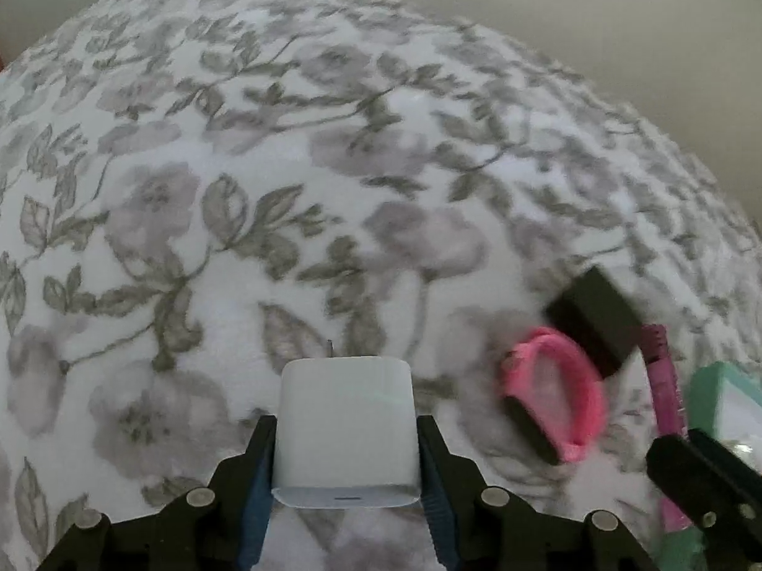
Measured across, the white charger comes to 4.1 cm.
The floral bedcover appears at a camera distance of 20.1 cm.
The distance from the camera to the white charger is 10.8 cm.
